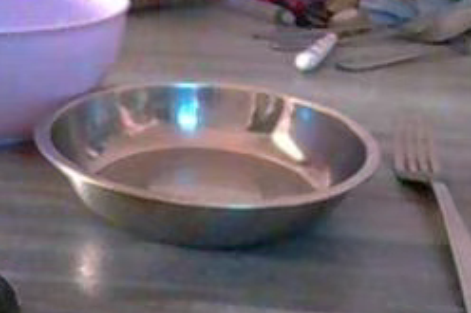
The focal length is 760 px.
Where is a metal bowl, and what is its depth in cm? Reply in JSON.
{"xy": [187, 162], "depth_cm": 35.3}
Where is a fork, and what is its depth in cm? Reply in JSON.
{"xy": [418, 165], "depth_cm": 37.3}
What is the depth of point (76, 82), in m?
0.347
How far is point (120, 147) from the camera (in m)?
0.349
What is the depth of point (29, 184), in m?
0.335
